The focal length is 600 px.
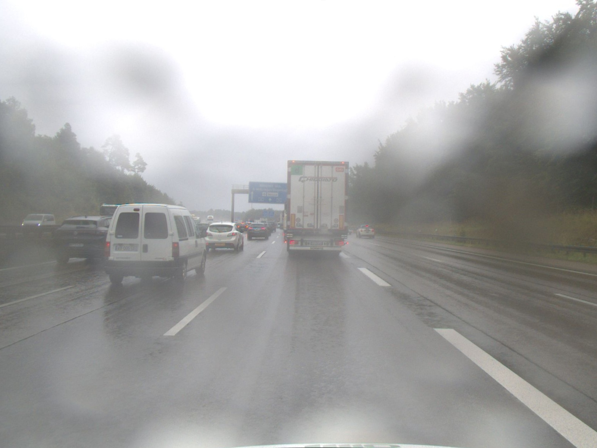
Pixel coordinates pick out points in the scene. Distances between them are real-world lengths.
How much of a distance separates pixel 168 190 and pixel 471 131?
6306 centimetres

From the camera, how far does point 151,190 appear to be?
13874mm

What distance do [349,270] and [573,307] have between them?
14303 mm

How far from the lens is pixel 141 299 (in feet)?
45.3

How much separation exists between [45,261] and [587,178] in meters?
39.8

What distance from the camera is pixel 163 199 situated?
549 inches

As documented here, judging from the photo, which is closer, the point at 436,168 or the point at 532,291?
the point at 532,291

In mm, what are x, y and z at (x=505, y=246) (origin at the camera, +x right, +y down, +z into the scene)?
(14927, 1526, 43012)

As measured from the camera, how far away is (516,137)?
64043 millimetres

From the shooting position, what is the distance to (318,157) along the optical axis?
25.3 metres

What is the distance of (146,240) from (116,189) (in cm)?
128

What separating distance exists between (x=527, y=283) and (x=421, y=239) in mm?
51375

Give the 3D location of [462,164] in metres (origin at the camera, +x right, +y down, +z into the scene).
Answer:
(20.41, -7.12, 74.44)

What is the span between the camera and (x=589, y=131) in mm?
41993

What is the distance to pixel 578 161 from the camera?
4624 centimetres

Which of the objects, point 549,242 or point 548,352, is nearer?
point 548,352

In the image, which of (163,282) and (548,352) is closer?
(548,352)

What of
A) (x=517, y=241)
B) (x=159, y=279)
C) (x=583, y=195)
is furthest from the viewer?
(x=583, y=195)

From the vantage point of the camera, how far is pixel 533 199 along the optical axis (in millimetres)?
58345

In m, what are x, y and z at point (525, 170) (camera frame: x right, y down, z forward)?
(23.08, -5.18, 60.34)

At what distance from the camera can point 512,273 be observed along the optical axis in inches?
762

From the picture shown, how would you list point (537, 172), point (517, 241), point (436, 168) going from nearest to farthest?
point (517, 241) < point (537, 172) < point (436, 168)

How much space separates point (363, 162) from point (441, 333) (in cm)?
1729
